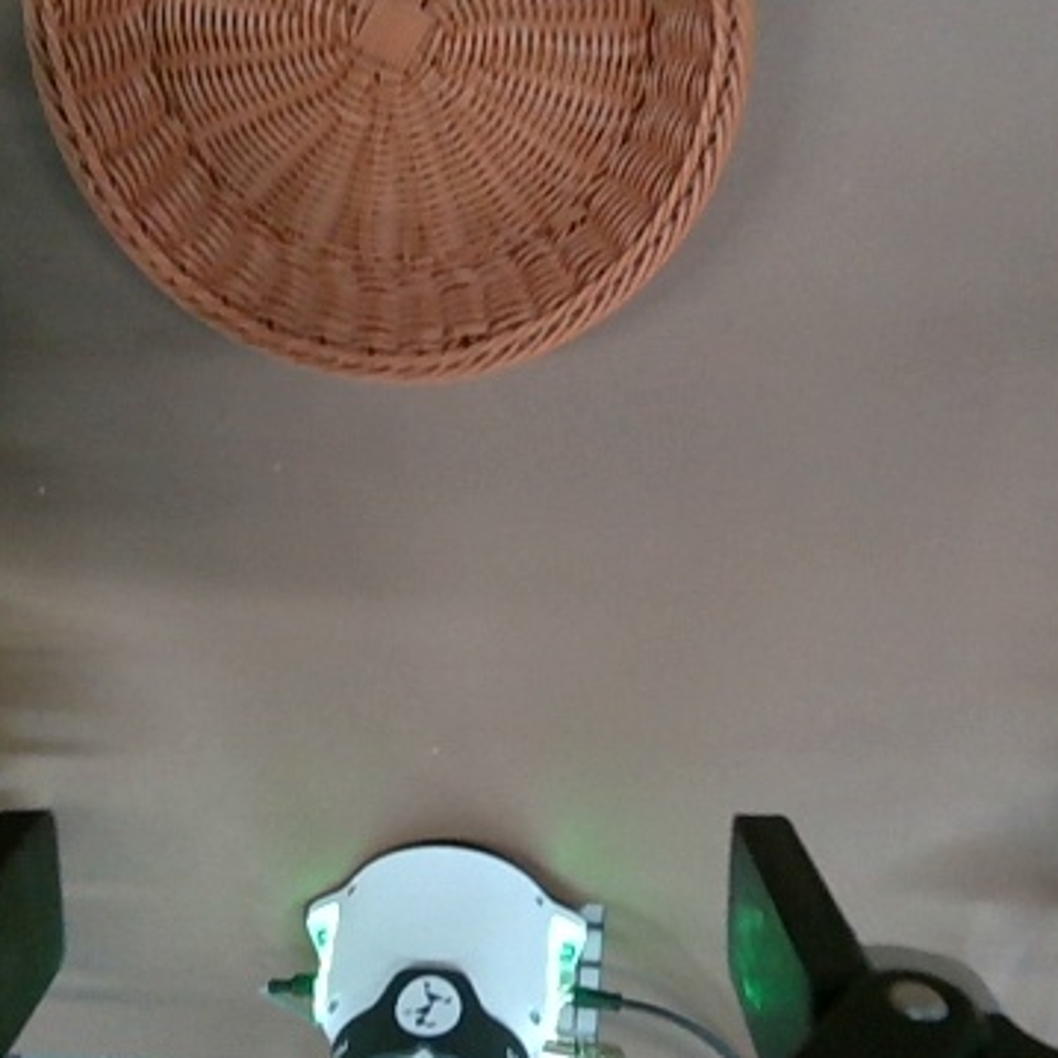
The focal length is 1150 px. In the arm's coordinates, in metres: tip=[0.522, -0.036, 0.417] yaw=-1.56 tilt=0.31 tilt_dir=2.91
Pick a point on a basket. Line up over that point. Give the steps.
Basket: at (387, 36)
Where the gripper would land: (522, 182)
Error right in the picture ≈ -0.058 m
Error up in the picture ≈ 0.064 m
Picture right, in the arm's axes = (cos(yaw), sin(yaw)) = (cos(-1.56), sin(-1.56)) = (0.011, -1.000)
Picture up, in the arm's axes = (-sin(yaw), cos(yaw)) = (1.000, 0.011)
Move = error right * picture right + error up * picture up = -0.058 * (0.011, -1.000) + 0.064 * (1.000, 0.011) = (0.063, 0.059) m
Target = tip + move = (0.522, -0.036) + (0.063, 0.059) = (0.585, 0.023) m
Distance to move = sqrt(0.063^2 + 0.059^2) = 0.086 m
Lined up to begin with (within 0.02 m)? 0.086 >= 0.02, so no
